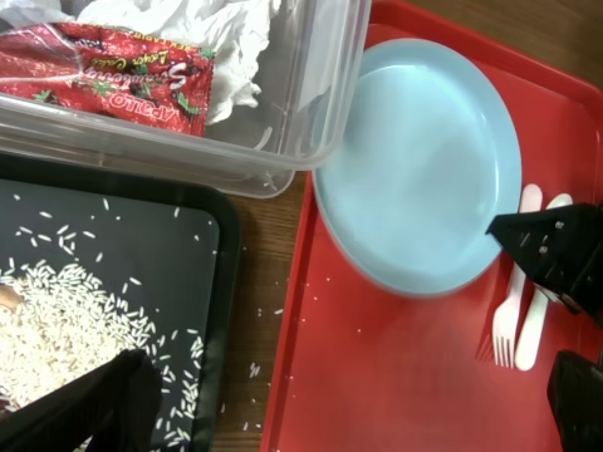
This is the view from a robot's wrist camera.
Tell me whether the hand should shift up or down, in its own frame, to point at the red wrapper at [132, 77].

Up.

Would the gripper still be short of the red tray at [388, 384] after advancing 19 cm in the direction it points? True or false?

False.

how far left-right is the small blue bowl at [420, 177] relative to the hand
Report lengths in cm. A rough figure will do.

5 cm right.

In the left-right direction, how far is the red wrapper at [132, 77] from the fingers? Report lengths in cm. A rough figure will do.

12 cm left.

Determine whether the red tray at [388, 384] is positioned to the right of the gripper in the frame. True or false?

True.

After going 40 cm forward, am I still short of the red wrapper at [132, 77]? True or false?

False.

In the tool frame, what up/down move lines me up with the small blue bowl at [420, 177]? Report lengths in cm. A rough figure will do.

3 cm down.

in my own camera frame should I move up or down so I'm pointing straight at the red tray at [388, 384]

Down.

